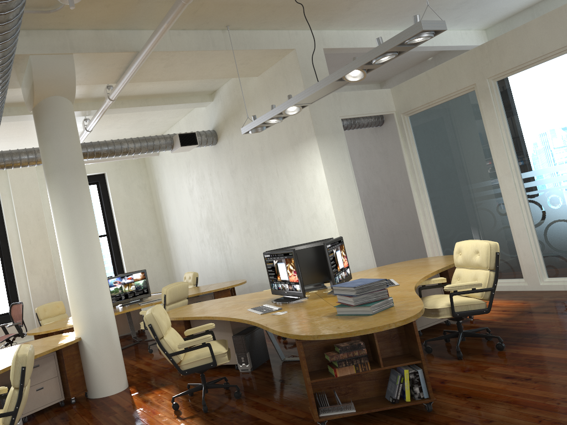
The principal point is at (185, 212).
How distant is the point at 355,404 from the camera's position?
3754mm

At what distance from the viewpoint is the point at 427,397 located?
141 inches

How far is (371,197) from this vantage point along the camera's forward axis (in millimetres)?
12660

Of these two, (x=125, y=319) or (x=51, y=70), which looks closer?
(x=51, y=70)

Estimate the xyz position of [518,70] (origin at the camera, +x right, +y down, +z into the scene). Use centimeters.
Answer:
(434, -185, 640)

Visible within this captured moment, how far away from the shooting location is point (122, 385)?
595 centimetres

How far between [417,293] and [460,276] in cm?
73

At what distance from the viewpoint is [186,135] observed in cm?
945

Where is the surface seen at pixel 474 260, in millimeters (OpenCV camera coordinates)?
(2800, 470, 4761)

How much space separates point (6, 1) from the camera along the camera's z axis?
319 centimetres

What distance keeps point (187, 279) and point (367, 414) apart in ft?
21.9

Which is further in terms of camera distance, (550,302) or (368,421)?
(550,302)

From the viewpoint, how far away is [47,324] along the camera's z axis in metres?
8.38

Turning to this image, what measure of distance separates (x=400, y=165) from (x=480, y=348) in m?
7.77

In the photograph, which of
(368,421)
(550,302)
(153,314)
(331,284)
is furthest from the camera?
(550,302)

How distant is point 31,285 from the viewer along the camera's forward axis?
1175 cm

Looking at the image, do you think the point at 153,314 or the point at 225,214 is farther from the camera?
the point at 225,214

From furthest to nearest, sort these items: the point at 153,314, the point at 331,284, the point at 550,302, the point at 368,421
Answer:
the point at 550,302
the point at 331,284
the point at 153,314
the point at 368,421

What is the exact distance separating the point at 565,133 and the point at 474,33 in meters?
4.14

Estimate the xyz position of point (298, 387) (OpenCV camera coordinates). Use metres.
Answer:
(1.09, 1.68, 4.72)

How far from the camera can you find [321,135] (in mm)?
7405

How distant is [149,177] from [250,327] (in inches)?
321

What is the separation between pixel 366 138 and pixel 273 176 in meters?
5.26
